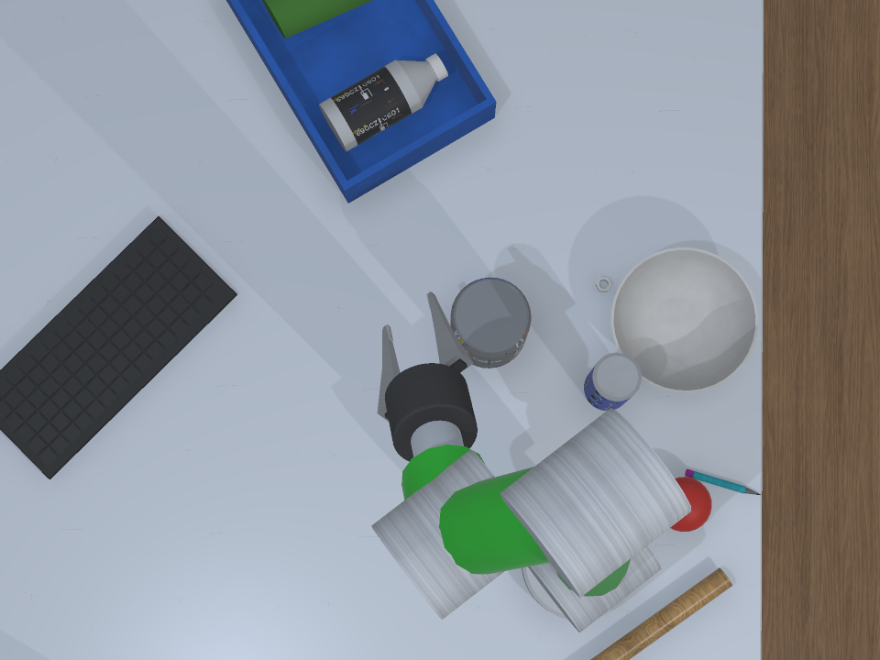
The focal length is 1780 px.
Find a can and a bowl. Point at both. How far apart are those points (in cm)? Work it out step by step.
Can: at (612, 381), depth: about 192.5 cm
Bowl: at (685, 319), depth: about 206.4 cm
Offset across the image: about 11.9 cm
Depth offset = 206.4 - 192.5 = 13.9 cm
Straight-line distance = sqrt(offset across the image^2 + depth offset^2) = sqrt(11.9^2 + 13.9^2) = 18.3 cm
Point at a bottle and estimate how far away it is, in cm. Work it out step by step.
Pixel: (381, 99)
Edge pixels: (331, 129), (442, 64)
Apparent size = sqrt((442 - 331)^2 + (129 - 64)^2) = 129 px
Physical size: about 15.0 cm
Depth = focal length * physical size / apparent size = 1780 * 15.0 / 129 = 207.0 cm
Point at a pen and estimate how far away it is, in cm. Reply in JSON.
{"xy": [719, 482], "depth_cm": 203.5}
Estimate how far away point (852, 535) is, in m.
2.85
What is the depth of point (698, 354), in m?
2.06
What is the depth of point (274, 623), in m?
2.03
